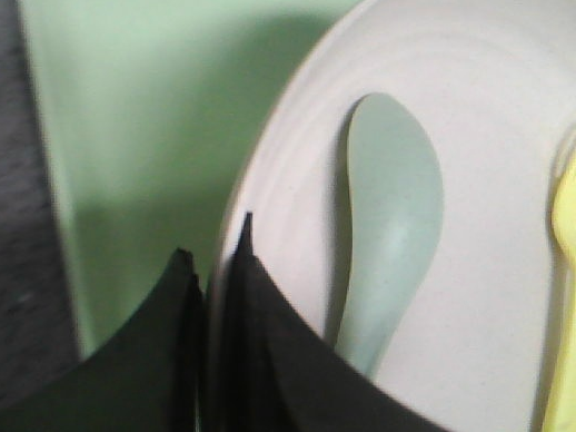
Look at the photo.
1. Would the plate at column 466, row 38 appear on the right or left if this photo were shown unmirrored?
Right
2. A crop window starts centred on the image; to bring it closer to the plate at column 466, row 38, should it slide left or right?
Right
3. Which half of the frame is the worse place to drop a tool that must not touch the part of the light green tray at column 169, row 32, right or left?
Left
